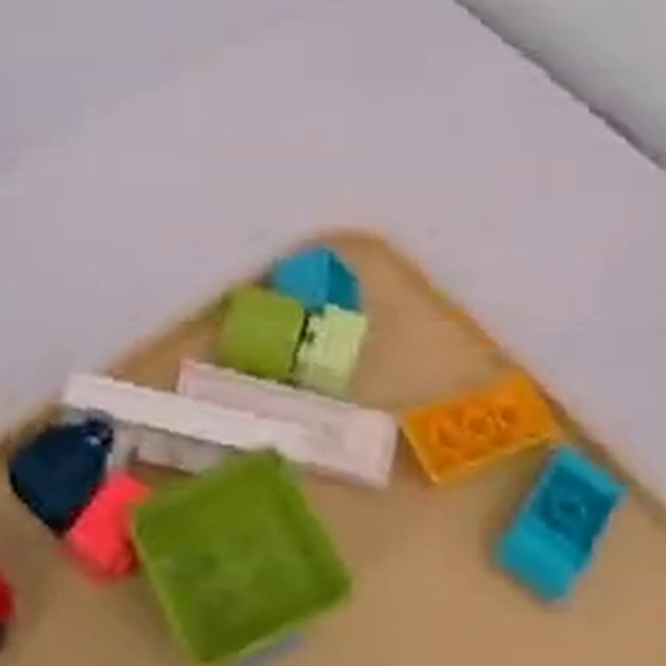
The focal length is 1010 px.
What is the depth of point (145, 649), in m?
0.378
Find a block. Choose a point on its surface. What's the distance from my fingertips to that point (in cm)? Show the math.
Where the fingertips would meet: pixel (289, 613), depth: about 9.5 cm
Block: pixel (266, 322), depth: about 43.8 cm
Forward = object depth - fingertip depth = 43.8 - 9.5 = 34.3 cm
Right of the fingertips: about -0.9 cm
Down from the fingertips: about -0.2 cm
Distance = sqrt(forward^2 + right^2 + down^2) = sqrt(34.3^2 + (-0.9)^2 + (-0.2)^2) = 34.3 cm
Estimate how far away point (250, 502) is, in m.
0.378
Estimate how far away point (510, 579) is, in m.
0.415
